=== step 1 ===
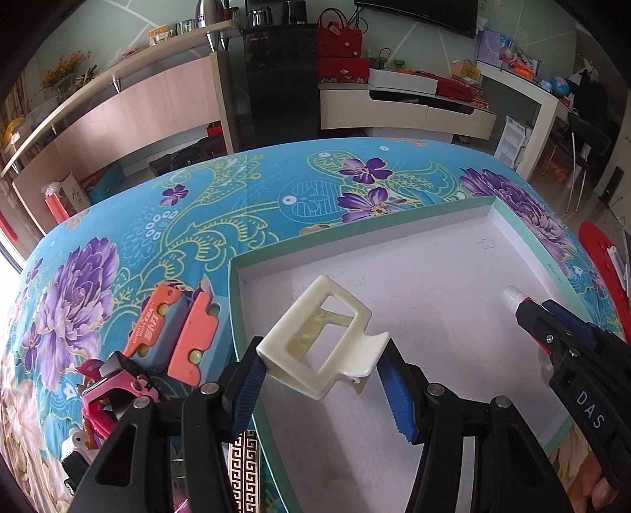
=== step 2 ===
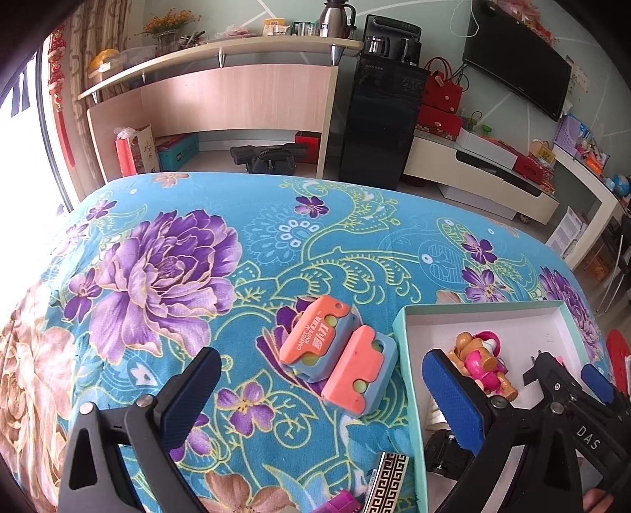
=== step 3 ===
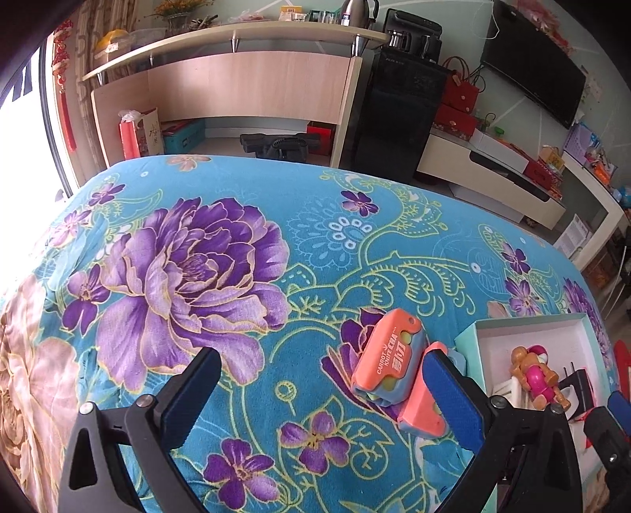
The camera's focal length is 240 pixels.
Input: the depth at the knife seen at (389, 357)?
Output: That's 151 mm.
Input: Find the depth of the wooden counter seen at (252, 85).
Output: 933 mm from the camera.
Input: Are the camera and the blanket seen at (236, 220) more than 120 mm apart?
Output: Yes
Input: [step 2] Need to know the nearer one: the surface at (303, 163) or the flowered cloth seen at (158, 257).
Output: The flowered cloth seen at (158, 257), by the look of it.
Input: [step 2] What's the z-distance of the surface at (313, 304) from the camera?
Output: Maybe 199 mm.
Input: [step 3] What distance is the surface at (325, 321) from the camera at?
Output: Estimated at 181 mm.
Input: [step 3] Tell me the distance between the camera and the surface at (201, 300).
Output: The surface at (201, 300) sits about 174 mm away.
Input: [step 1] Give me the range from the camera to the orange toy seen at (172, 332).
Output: The orange toy seen at (172, 332) sits about 155 mm away.
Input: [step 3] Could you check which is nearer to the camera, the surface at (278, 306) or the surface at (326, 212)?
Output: Pretty sure it's the surface at (278, 306).
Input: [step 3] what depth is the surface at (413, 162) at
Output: It's about 1065 mm away.
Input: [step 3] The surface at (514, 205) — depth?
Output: Around 1137 mm.
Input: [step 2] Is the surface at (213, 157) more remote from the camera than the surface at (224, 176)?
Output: Yes
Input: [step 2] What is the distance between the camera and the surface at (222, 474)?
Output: Roughly 115 mm.
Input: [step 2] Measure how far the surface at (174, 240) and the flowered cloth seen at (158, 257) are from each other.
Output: ~29 mm
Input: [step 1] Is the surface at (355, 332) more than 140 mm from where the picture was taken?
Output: No
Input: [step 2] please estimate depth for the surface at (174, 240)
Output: Its depth is about 248 mm.
